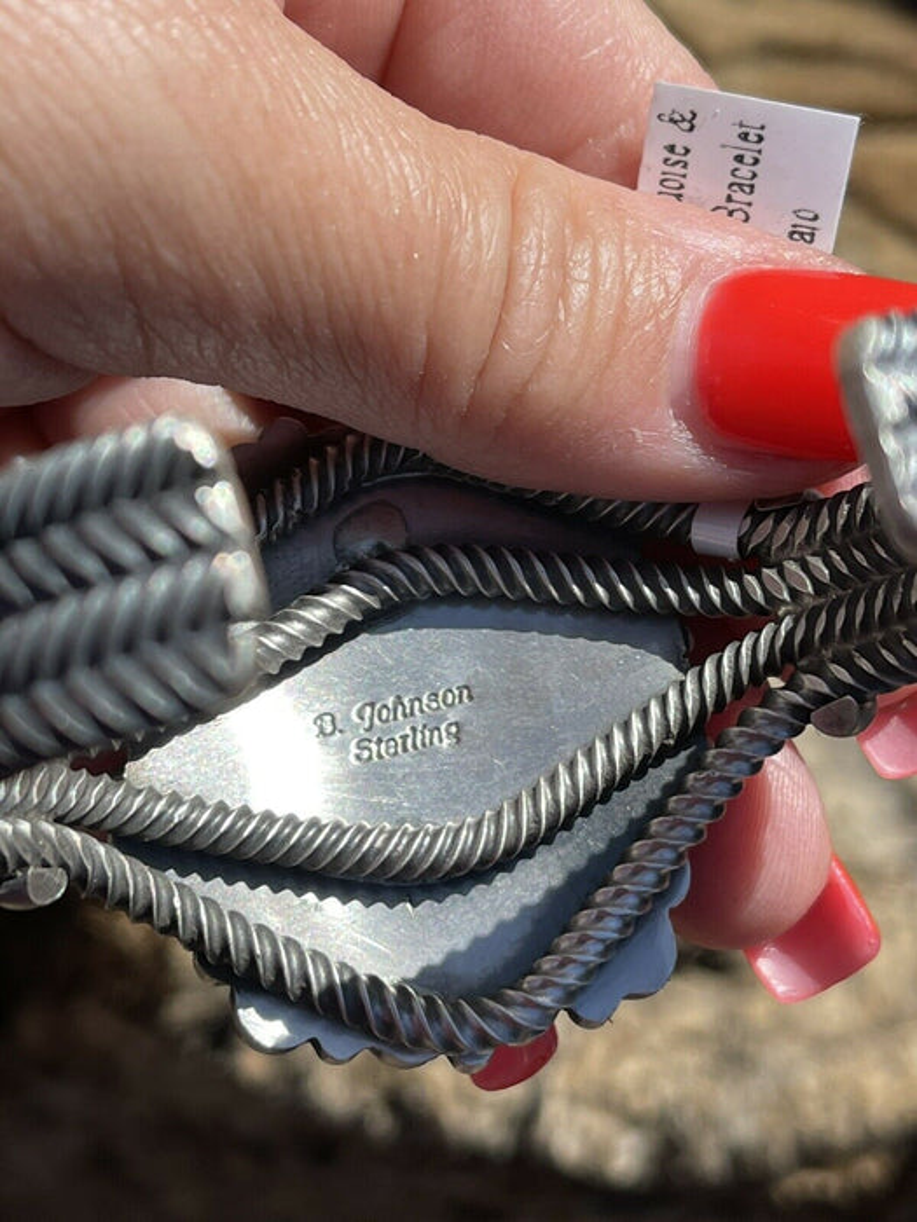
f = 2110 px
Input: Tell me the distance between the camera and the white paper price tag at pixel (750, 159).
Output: Approximately 6.0 inches.
